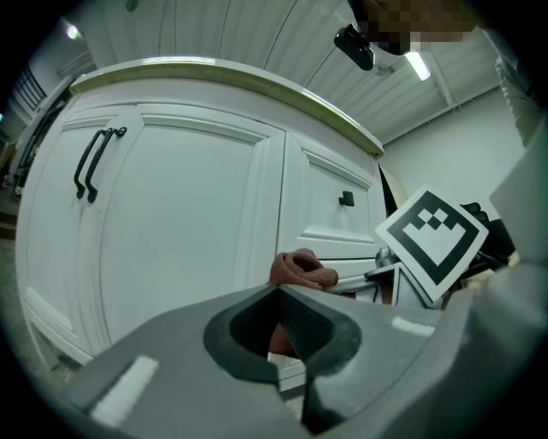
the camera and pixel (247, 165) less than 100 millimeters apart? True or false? False.
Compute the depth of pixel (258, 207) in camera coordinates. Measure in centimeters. Approximately 17.4 centimeters.
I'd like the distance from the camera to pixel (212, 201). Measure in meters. Approximately 0.157 meters.
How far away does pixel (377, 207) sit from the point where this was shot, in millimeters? Approximately 298 millimeters.
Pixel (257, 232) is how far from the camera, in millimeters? Approximately 168 millimeters.
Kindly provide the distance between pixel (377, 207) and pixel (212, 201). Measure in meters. Approximately 0.386 meters.
